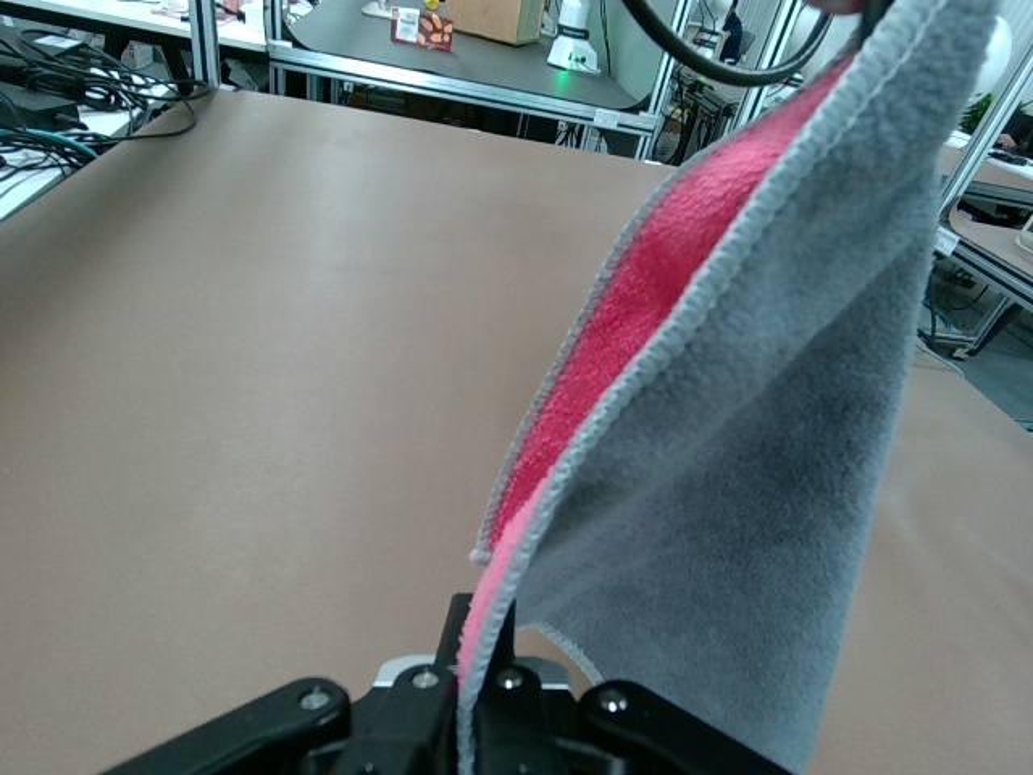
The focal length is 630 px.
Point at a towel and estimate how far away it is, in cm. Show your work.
Pixel: (683, 507)
Edge pixels: (563, 347), (892, 427)
Apparent span = sqrt((892 - 563)^2 + (427 - 347)^2) = 339 px
True span ≈ 8.6 cm
Depth = focal length * true span / apparent span = 630 * 8.6 / 339 = 16.0 cm
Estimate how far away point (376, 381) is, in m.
0.587
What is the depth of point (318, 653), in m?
0.363
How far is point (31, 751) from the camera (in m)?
0.297
